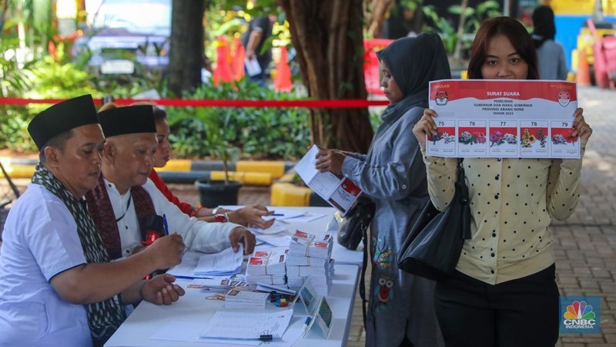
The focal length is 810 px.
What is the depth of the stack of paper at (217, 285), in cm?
330.7
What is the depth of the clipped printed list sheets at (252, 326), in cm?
285.4
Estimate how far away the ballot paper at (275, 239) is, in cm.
408.2
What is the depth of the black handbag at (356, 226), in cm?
395.7
